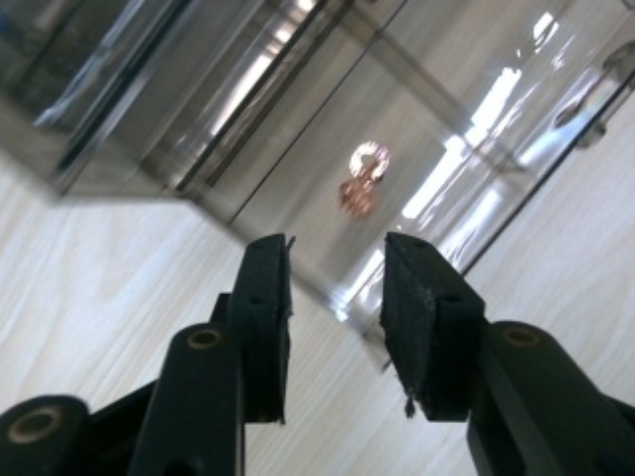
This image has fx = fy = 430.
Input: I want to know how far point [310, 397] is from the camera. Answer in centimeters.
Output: 19.0 centimeters
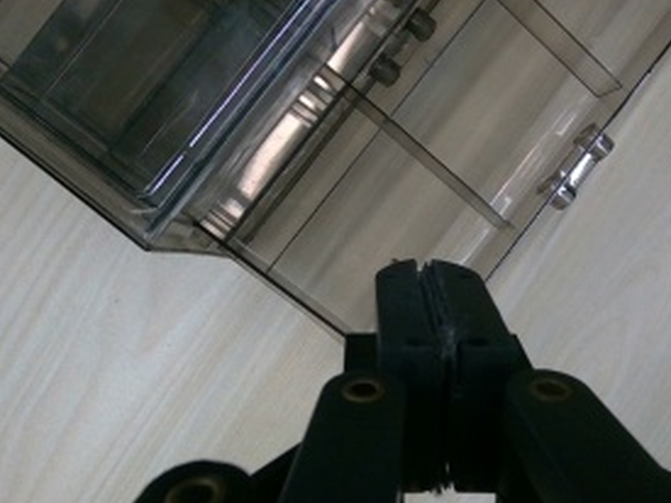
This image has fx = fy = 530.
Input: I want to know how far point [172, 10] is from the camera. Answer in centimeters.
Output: 21.1 centimeters
